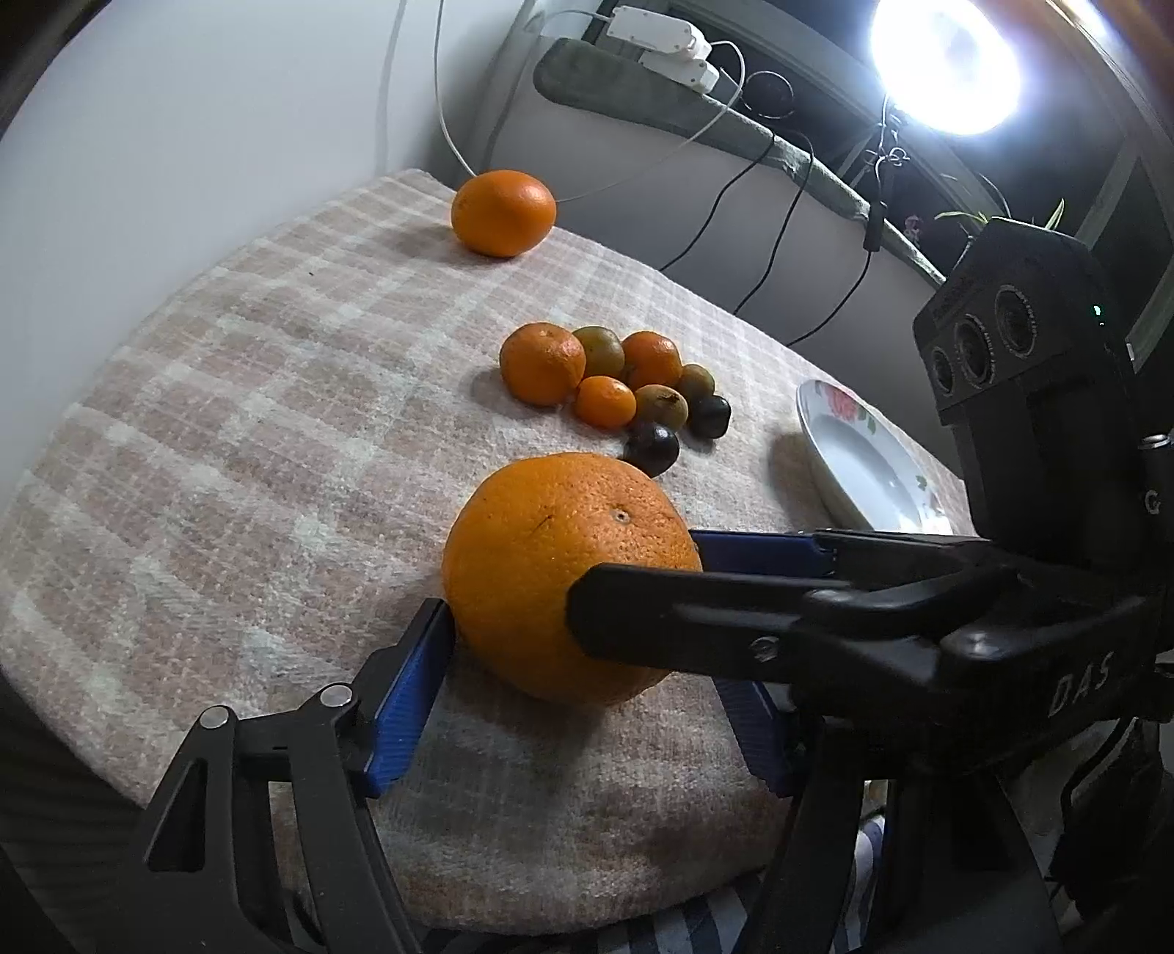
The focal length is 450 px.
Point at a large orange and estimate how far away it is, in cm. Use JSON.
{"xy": [544, 518], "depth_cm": 10.0}
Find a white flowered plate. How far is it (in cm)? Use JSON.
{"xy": [870, 485], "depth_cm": 29.9}
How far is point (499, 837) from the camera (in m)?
0.093
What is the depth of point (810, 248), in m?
0.446
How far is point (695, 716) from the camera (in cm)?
13.7
